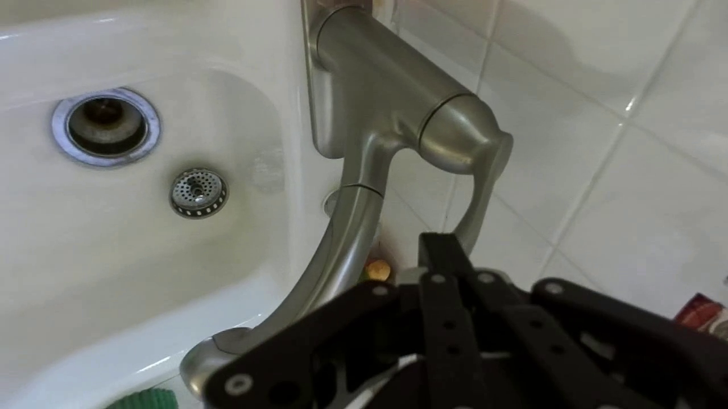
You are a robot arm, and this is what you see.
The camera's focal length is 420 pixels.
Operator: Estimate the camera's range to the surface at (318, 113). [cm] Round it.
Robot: 40 cm
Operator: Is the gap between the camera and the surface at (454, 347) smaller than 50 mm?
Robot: No
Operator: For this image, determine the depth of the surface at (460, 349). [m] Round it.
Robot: 0.09 m
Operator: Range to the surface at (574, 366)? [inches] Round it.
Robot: 3 in
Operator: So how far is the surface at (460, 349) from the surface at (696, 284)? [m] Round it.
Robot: 0.21 m
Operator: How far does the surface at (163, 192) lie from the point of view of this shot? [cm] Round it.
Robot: 60 cm
